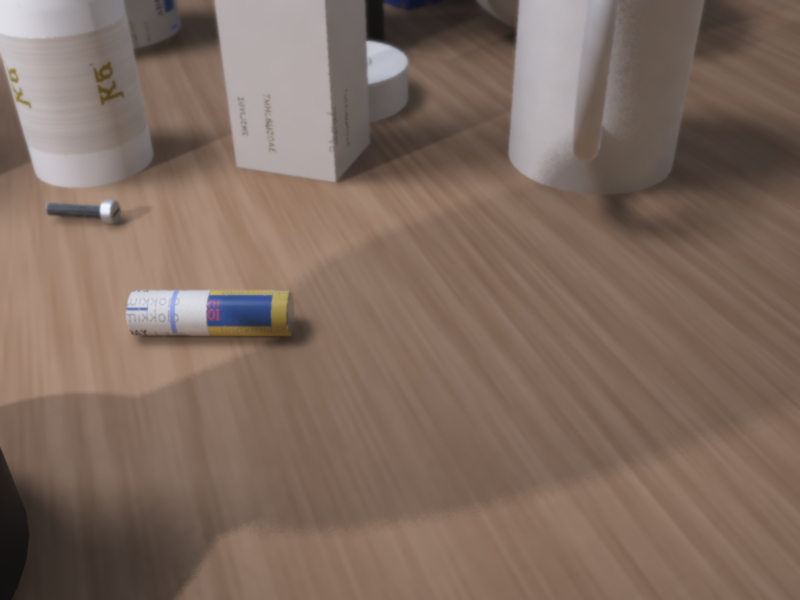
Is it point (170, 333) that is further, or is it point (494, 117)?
point (494, 117)

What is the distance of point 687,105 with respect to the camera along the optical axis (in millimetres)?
416

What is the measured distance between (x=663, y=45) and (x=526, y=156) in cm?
6.9

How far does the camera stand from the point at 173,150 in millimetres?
381

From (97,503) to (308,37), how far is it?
189 mm

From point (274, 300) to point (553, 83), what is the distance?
144 mm

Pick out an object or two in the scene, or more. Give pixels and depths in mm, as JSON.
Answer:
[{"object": "battery", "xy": [210, 313], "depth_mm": 260}]

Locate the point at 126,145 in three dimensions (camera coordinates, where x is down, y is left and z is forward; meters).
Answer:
(-0.064, 0.114, 0.353)

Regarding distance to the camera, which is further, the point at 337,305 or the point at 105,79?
the point at 105,79

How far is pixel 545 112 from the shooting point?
33.4 centimetres

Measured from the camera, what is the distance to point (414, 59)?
18.62 inches

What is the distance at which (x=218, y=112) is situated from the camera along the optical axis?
1.362ft

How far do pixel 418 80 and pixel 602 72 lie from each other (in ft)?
0.60

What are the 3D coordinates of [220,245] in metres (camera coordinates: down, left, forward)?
(-0.020, 0.067, 0.314)

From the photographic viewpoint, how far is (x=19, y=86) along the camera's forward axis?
0.33m

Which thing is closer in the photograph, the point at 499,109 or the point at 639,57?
the point at 639,57

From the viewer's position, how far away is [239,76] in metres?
0.34

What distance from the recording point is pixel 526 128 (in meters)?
0.35
